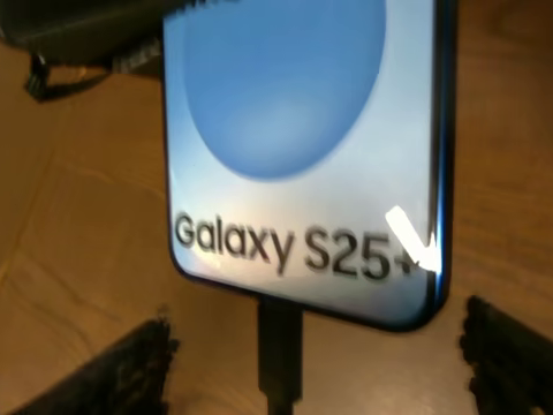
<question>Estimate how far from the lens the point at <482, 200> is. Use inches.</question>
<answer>around 11.5 in</answer>
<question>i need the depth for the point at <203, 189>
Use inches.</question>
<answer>around 3.7 in</answer>
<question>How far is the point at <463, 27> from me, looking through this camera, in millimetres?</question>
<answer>around 337 mm</answer>
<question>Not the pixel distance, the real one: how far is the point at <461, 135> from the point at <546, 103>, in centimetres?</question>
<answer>around 6.7 cm</answer>
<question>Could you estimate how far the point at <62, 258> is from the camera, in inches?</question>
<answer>around 26.8 in</answer>
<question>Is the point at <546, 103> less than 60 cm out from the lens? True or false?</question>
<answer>true</answer>
